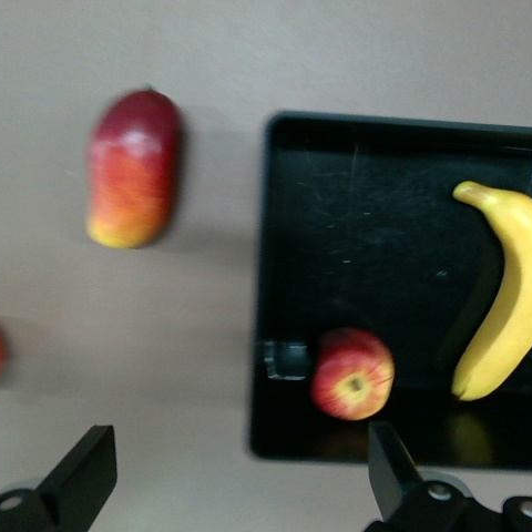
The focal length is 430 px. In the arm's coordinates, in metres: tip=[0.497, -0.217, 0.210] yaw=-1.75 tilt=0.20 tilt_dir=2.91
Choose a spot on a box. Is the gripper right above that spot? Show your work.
Box: pixel (261, 278)
Going straight down, the gripper lands at: (258, 306)
Gap right in the picture ≈ 0.003 m
Gap up in the picture ≈ 0.020 m
Picture right, in the arm's axes = (cos(yaw), sin(yaw)) = (cos(-1.75), sin(-1.75)) = (-0.178, -0.984)
Picture up, in the arm's axes = (-sin(yaw), cos(yaw)) = (0.984, -0.178)
Move = gap right × picture right + gap up × picture up = 0.003 × (-0.178, -0.984) + 0.020 × (0.984, -0.178) = (0.019, -0.007) m
Goal = tip + move = (0.497, -0.217) + (0.019, -0.007) = (0.516, -0.224) m
Length of the move = √(0.019² + (-0.007)²) = 0.02025 m
Lined up (within 0.02 m)? 0.02025 ≥ 0.02, so no
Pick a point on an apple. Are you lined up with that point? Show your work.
Apple: pixel (353, 374)
Going straight down, the gripper lands at: (258, 306)
Gap right in the picture ≈ 0.071 m
Gap up in the picture ≈ -0.067 m
Picture right, in the arm's axes = (cos(yaw), sin(yaw)) = (cos(-1.75), sin(-1.75)) = (-0.178, -0.984)
Picture up, in the arm's axes = (-sin(yaw), cos(yaw)) = (0.984, -0.178)
Move = gap right × picture right + gap up × picture up = 0.071 × (-0.178, -0.984) + (-0.067) × (0.984, -0.178) = (-0.079, -0.058) m
Goal = tip + move = (0.497, -0.217) + (-0.079, -0.058) = (0.418, -0.275) m
Length of the move = √((-0.079)² + (-0.058)²) = 0.098 m
Lined up (within 0.02 m)? 0.098 ≥ 0.02, so no
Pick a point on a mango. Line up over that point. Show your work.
Mango: pixel (133, 169)
Going straight down, the gripper lands at: (258, 306)
Gap right in the picture ≈ -0.086 m
Gap up in the picture ≈ 0.091 m
Picture right, in the arm's axes = (cos(yaw), sin(yaw)) = (cos(-1.75), sin(-1.75)) = (-0.178, -0.984)
Picture up, in the arm's axes = (-sin(yaw), cos(yaw)) = (0.984, -0.178)
Move = gap right × picture right + gap up × picture up = -0.086 × (-0.178, -0.984) + 0.091 × (0.984, -0.178) = (0.105, 0.068) m
Goal = tip + move = (0.497, -0.217) + (0.105, 0.068) = (0.602, -0.149) m
Length of the move = √(0.105² + 0.068²) = 0.125 m
Lined up before moving (within 0.02 m)? 0.125 ≥ 0.02, so no
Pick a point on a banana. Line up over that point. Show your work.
Banana: pixel (519, 289)
Going straight down, the gripper lands at: (258, 306)
Gap right in the picture ≈ 0.208 m
Gap up in the picture ≈ -0.010 m (as if seen from straight overhead; perspective puts the point's pixel above the landing spot)
Picture right, in the arm's axes = (cos(yaw), sin(yaw)) = (cos(-1.75), sin(-1.75)) = (-0.178, -0.984)
Picture up, in the arm's axes = (-sin(yaw), cos(yaw)) = (0.984, -0.178)
Move = gap right × picture right + gap up × picture up = 0.208 × (-0.178, -0.984) + (-0.010) × (0.984, -0.178) = (-0.047, -0.203) m
Goal = tip + move = (0.497, -0.217) + (-0.047, -0.203) = (0.450, -0.420) m
Length of the move = √((-0.047)² + (-0.203)²) = 0.208 m
Lined up before moving (within 0.02 m)? 0.208 ≥ 0.02, so no
